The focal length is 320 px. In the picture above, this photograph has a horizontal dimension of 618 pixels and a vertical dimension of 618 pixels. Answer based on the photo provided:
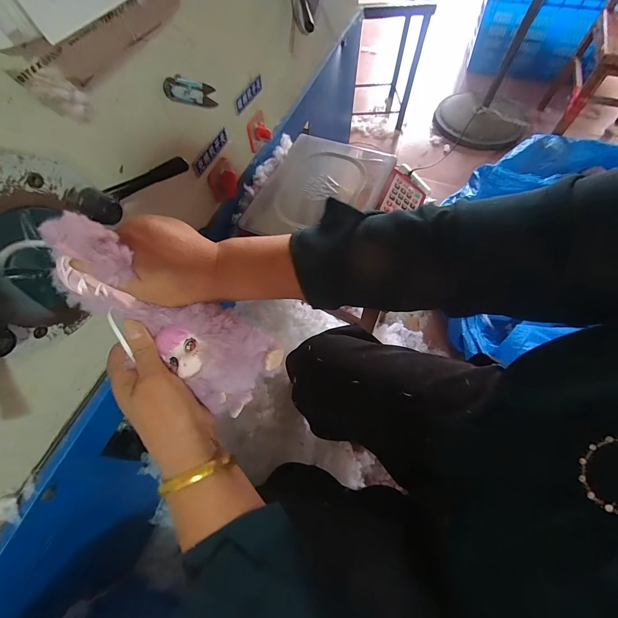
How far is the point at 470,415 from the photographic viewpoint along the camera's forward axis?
401mm

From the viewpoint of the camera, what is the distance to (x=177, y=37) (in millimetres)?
383

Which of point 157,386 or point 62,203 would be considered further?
point 62,203

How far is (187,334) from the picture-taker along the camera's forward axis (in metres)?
0.274

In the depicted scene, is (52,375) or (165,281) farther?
(52,375)

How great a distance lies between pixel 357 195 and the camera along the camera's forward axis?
2.122 ft

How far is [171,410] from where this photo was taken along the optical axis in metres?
0.253

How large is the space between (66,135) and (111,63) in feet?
0.312

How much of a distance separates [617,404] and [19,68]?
0.475 meters

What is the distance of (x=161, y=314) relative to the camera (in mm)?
274

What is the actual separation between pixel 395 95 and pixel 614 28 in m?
0.828

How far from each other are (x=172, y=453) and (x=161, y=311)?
0.375 ft

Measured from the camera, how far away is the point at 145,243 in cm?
25.2

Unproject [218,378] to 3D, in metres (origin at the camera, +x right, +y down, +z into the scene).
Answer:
(-0.079, 0.060, 0.278)

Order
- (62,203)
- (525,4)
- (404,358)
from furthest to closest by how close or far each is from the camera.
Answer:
(525,4) → (404,358) → (62,203)

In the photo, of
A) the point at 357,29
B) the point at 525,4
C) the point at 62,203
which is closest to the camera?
the point at 62,203

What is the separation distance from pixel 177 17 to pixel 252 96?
227 millimetres

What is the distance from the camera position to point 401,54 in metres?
1.391

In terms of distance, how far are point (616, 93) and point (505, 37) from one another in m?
0.599

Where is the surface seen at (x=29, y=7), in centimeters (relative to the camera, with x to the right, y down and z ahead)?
(-18.6, -20.1, 21.1)

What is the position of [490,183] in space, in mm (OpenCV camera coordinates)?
(687, -477, 1204)

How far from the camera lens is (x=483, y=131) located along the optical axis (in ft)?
4.778
